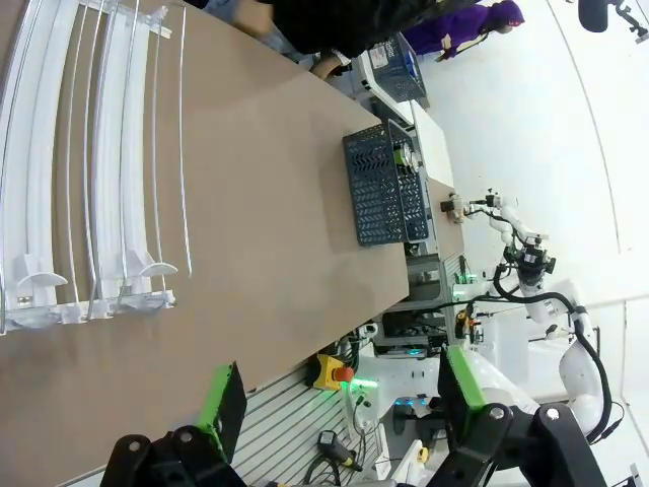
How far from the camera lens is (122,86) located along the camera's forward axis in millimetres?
346

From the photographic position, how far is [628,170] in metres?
3.31

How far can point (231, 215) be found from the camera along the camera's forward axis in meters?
0.51

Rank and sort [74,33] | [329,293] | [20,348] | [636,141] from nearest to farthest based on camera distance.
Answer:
[20,348]
[74,33]
[329,293]
[636,141]

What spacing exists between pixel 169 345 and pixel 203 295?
8.1 centimetres

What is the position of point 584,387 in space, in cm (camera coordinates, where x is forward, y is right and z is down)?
(72.5, 62.9, 31.0)

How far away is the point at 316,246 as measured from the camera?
708 millimetres

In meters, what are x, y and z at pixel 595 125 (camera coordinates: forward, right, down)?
(3.471, 3.249, -1.687)

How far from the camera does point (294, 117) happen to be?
68.7 cm

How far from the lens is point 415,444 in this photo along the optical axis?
3.957ft

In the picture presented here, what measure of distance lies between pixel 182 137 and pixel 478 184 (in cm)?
440.5

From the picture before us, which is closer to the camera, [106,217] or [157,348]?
[106,217]

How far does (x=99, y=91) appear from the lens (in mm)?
318

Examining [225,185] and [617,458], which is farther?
[617,458]

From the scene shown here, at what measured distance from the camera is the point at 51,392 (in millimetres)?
252

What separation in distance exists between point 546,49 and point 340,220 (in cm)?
483.1

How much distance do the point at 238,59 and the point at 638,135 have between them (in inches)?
192.65

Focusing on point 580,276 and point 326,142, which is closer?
point 326,142

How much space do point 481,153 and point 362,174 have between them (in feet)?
13.03

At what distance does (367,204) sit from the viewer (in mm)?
860

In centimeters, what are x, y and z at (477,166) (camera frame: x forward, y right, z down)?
(425.0, 182.1, -119.6)

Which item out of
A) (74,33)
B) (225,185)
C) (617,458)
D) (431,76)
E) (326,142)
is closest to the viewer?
(74,33)

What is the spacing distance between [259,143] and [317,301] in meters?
0.31
